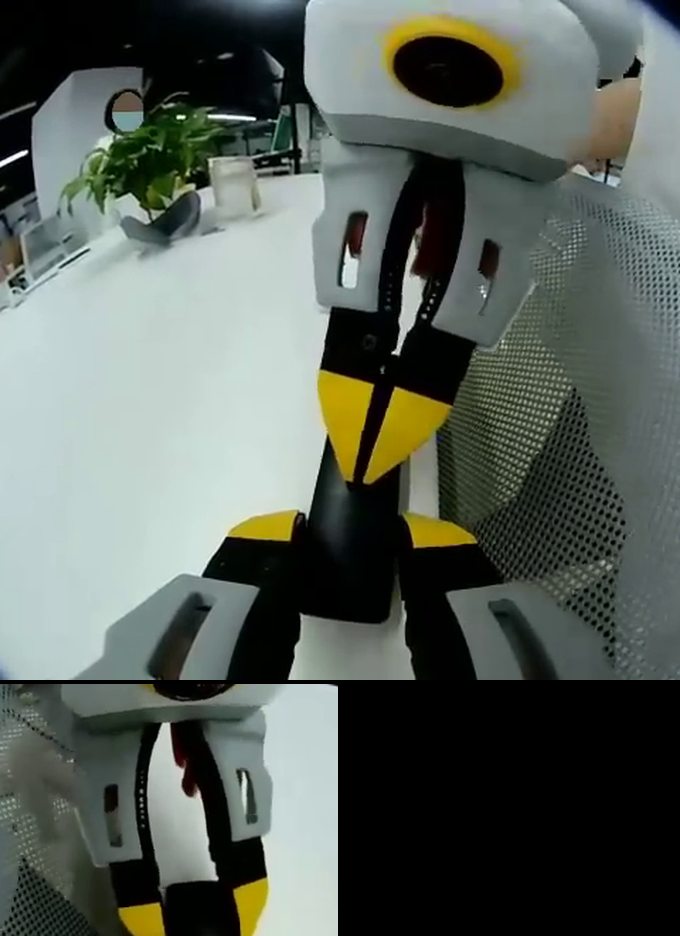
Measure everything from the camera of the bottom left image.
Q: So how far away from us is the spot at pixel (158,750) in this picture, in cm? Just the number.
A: 27.3
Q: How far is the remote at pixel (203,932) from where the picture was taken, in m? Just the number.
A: 0.111
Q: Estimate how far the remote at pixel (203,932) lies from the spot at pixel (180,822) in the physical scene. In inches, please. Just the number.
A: 4.0
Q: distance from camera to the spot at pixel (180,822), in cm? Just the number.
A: 19.9
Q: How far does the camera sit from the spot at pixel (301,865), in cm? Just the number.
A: 16.7
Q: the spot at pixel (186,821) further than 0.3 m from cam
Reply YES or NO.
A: NO.
